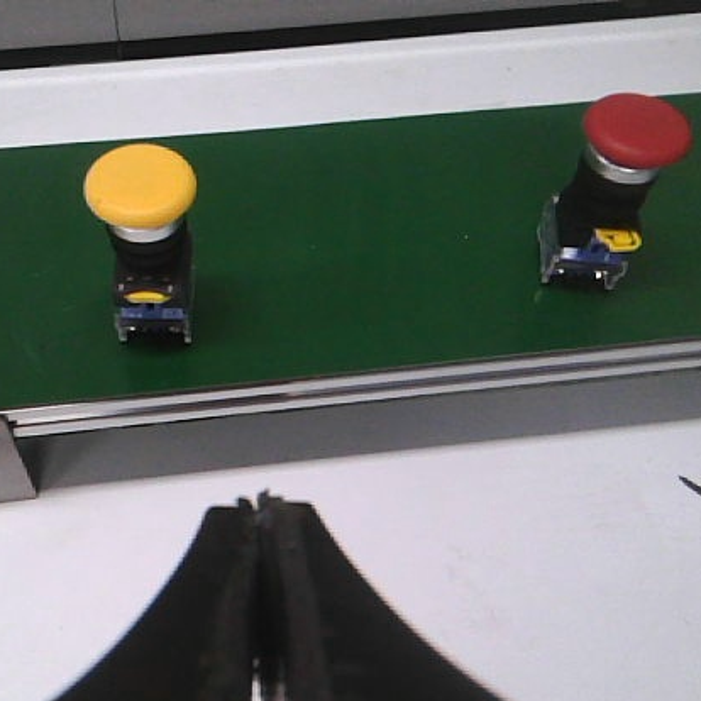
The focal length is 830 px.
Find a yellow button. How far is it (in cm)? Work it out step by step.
Location: (141, 185)
Endpoints: (85, 186), (195, 186)
Apparent size = 195 - 85 = 110 px
Physical size ≈ 3.7 cm
Distance from the camera = focal length * physical size / apparent size = 830 * 3.7 / 110 = 27.9 cm
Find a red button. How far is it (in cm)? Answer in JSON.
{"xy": [637, 131], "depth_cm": 31.1}
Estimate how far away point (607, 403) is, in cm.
40.6
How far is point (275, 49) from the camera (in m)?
0.562
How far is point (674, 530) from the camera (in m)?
0.369
